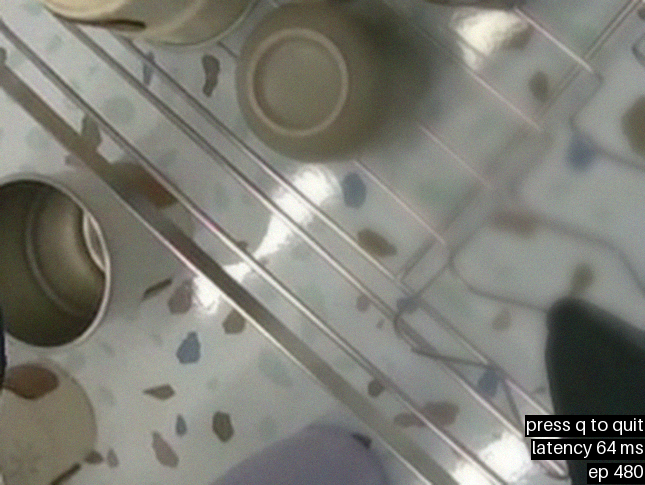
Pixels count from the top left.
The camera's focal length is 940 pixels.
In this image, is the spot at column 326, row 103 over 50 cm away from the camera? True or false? False.
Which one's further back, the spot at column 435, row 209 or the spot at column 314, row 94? The spot at column 435, row 209.
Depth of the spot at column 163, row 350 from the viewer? Roughly 47.8 cm.
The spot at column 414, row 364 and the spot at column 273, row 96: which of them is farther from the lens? The spot at column 414, row 364.
